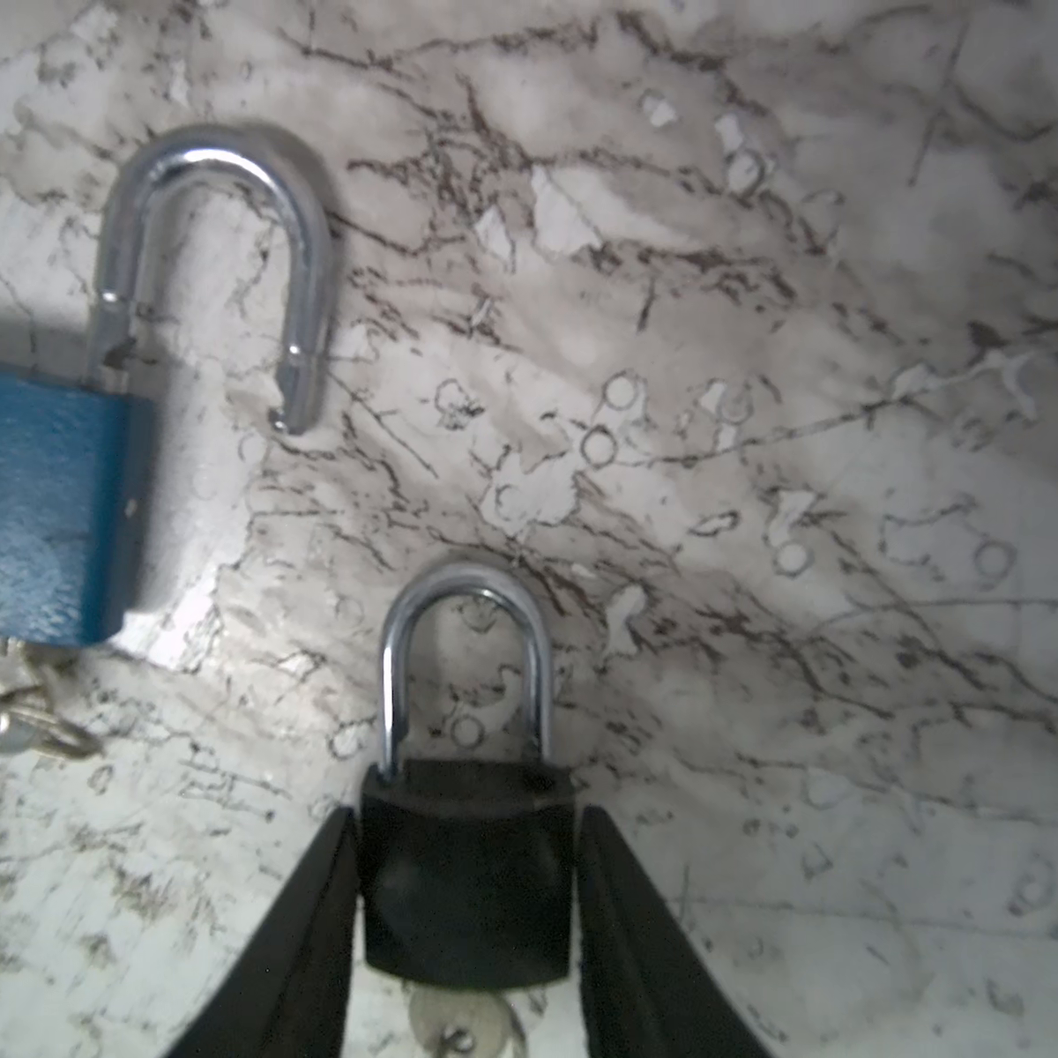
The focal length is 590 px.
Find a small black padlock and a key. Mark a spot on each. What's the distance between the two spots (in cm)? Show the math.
Small black padlock: at (467, 880), depth: about 8.3 cm
Key: at (461, 1017), depth: about 9.8 cm
Offset in the image plane: about 3.0 cm
Depth offset = 9.8 - 8.3 = 1.5 cm
Straight-line distance = sqrt(offset in the image plane^2 + depth offset^2) = sqrt(3.0^2 + 1.5^2) = 3.4 cm
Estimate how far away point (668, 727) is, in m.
0.093
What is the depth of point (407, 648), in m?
0.092
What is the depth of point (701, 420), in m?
0.087
